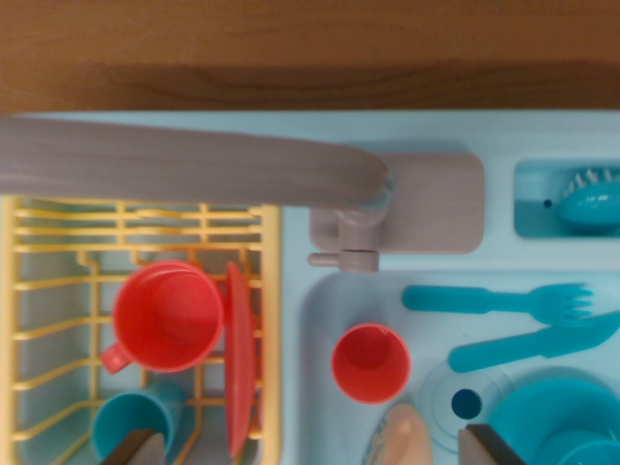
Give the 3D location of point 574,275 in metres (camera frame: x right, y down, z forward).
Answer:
(0.151, 0.021, 0.347)

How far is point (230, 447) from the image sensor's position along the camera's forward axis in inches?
11.82

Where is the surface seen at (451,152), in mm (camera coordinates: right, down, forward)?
(65, -41, 281)

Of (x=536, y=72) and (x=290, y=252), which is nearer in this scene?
(x=290, y=252)

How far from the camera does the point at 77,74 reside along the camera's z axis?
41.2 centimetres

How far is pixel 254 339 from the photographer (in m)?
0.285

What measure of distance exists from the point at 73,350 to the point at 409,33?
0.965ft

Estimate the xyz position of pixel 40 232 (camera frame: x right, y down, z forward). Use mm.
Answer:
(-144, -3, 313)

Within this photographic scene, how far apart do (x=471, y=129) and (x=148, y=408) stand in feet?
0.777

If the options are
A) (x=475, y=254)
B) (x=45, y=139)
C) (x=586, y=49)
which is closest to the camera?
(x=45, y=139)

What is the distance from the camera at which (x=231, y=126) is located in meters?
0.302

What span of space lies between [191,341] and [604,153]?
246 millimetres

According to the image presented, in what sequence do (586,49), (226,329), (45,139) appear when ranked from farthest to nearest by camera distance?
(586,49) → (226,329) → (45,139)

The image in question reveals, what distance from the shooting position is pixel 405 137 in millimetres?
297

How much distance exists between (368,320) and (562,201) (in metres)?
0.127

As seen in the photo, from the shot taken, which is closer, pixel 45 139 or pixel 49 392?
pixel 45 139

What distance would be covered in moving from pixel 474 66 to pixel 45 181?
0.337 meters

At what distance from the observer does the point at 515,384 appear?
35.6 centimetres

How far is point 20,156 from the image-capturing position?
12.2 cm

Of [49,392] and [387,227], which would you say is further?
[49,392]

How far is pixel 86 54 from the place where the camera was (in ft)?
1.353

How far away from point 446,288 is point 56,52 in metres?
0.308

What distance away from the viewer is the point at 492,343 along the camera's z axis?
0.355m
